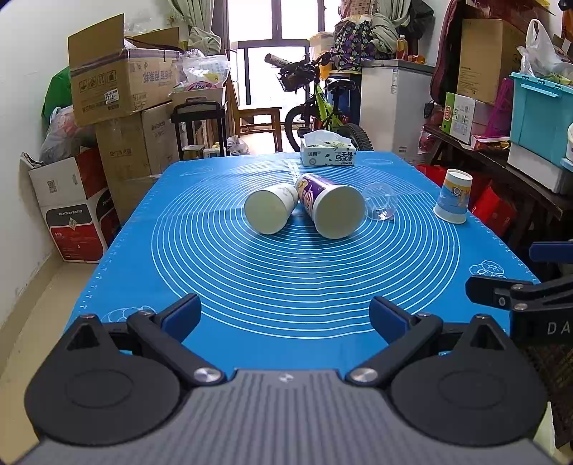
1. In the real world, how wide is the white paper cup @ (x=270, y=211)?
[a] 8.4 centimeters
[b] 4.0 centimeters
a
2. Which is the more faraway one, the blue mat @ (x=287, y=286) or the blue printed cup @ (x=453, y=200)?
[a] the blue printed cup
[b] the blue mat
a
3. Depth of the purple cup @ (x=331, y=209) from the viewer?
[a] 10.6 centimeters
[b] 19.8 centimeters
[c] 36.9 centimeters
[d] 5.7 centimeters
c
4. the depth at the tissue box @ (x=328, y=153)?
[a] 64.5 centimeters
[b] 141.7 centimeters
a
